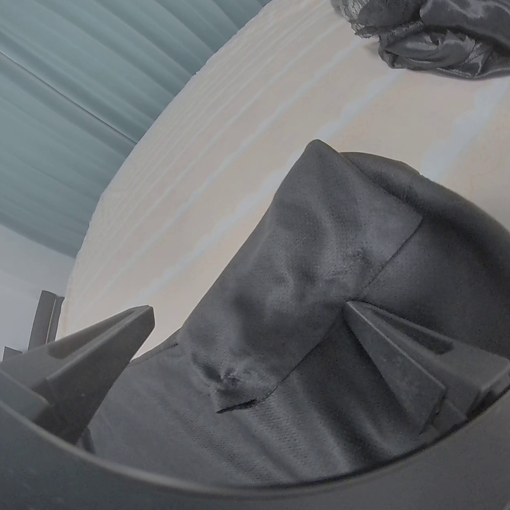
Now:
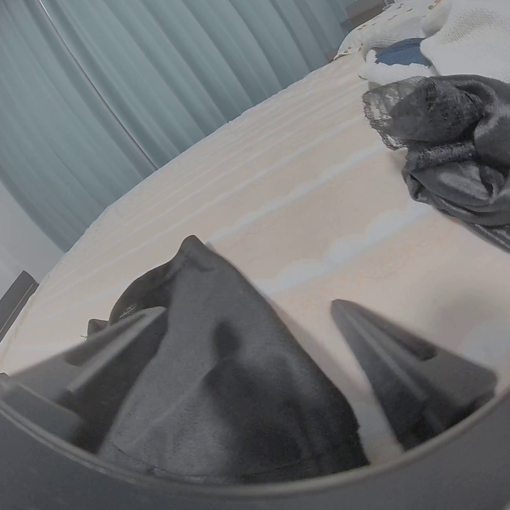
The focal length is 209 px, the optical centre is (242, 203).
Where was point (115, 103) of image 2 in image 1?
[75, 94]
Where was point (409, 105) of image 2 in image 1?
[374, 3]
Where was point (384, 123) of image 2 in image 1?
[359, 18]
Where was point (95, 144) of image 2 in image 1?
[68, 141]
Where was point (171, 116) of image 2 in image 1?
[135, 87]
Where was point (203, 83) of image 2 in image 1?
[158, 45]
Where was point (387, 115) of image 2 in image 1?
[361, 12]
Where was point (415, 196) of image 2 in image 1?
[392, 65]
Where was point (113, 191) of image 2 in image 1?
[101, 180]
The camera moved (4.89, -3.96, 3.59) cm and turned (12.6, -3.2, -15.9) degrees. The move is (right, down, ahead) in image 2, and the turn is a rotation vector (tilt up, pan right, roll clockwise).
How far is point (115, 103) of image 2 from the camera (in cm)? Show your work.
In image 1: (75, 94)
Lens distortion: too large to triangulate
Estimated depth ≈ 117.5 cm
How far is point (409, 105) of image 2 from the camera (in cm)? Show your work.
In image 1: (374, 3)
Lens distortion: too large to triangulate
Estimated depth ≈ 6.8 cm
